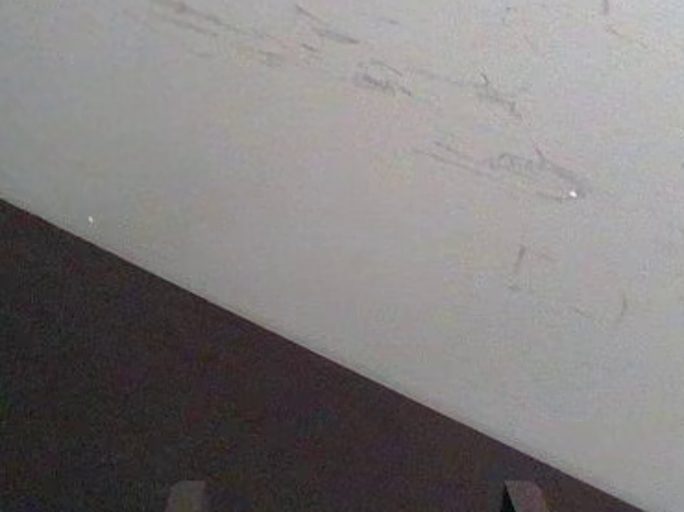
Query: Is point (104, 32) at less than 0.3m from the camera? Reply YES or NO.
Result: NO.
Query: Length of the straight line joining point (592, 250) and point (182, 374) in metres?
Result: 0.229m.
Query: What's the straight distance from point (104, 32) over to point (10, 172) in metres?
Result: 0.119m.
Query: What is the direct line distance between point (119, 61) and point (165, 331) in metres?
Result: 0.161m.
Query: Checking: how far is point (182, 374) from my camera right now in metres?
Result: 0.380m.
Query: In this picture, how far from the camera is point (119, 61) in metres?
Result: 0.426m.
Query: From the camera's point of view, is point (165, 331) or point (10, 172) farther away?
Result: Point (10, 172).
